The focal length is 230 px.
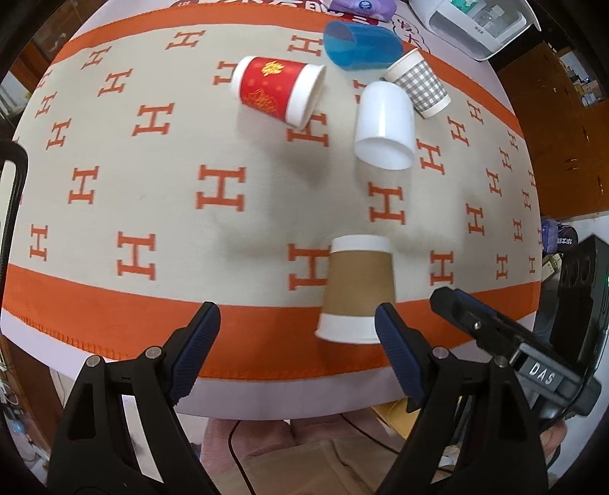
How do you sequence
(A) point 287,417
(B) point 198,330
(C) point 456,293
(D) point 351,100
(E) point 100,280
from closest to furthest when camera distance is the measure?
(B) point 198,330
(C) point 456,293
(E) point 100,280
(A) point 287,417
(D) point 351,100

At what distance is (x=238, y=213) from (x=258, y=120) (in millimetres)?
105

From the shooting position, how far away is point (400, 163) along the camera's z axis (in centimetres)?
23.2

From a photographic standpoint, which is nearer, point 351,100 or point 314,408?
point 314,408

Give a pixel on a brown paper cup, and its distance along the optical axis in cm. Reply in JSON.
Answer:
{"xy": [357, 289], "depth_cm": 17.4}

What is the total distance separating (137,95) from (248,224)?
22.6cm

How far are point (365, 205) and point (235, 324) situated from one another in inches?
7.10

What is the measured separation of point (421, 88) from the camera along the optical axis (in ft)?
0.749

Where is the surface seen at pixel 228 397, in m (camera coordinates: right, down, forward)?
(-0.075, 0.166, 0.198)

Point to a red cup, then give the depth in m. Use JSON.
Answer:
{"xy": [279, 91], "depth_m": 0.178}

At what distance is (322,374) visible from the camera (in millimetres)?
220

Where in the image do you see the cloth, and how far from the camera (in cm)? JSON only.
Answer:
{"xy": [152, 182], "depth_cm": 19.9}

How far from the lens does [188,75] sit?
21.2cm

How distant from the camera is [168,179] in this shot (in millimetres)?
203

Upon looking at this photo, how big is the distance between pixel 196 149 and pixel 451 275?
0.345 m

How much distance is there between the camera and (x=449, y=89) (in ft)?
1.013

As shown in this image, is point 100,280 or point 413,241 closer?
point 100,280

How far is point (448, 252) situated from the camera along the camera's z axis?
0.877 feet

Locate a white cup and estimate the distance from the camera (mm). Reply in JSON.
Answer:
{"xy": [385, 126], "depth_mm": 196}

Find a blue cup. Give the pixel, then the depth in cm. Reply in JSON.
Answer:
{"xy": [362, 45], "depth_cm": 21.5}

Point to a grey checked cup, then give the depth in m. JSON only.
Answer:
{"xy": [418, 88], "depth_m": 0.230}

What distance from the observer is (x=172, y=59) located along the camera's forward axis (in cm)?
20.8

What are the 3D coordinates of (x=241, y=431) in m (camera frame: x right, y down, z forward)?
(-0.112, 0.372, 0.332)
